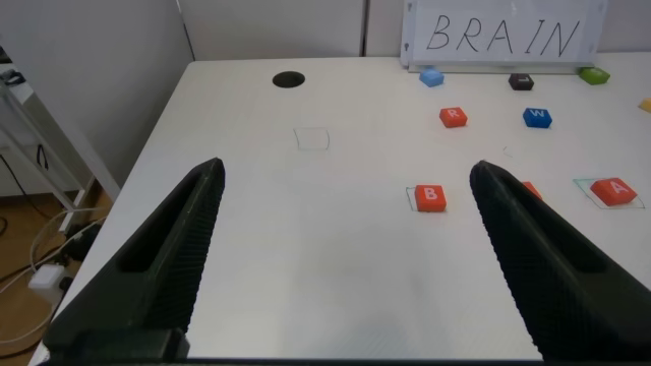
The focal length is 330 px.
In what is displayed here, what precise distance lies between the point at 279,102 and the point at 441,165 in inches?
10.82

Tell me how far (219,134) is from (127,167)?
183 mm

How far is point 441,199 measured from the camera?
374 millimetres

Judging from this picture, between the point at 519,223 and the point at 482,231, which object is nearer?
the point at 519,223

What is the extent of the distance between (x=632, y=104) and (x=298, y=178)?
0.556 meters

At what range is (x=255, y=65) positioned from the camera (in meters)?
0.628

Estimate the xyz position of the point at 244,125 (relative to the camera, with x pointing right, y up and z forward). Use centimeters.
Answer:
(-11.4, 8.6, 50.0)

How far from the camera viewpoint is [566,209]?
0.381m

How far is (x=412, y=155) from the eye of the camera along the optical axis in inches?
17.66

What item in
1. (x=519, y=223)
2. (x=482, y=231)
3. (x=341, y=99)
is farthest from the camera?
(x=341, y=99)

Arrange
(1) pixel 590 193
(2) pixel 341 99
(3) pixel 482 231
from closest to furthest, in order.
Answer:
(3) pixel 482 231, (1) pixel 590 193, (2) pixel 341 99

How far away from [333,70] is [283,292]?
0.433 metres

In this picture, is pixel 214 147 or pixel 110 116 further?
pixel 110 116

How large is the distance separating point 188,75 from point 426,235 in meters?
0.507

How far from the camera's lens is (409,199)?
0.394 m

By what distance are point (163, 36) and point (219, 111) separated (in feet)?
0.690

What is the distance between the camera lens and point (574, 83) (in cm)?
57.0

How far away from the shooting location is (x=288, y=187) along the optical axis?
16.17 inches

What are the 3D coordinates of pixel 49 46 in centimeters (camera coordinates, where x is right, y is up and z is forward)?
(-33.1, 16.6, 39.8)

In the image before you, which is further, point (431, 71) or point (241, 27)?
point (241, 27)

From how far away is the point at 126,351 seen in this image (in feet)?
0.196

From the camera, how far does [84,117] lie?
0.457 m

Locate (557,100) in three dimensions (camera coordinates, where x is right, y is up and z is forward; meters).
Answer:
(0.393, 0.135, 0.535)
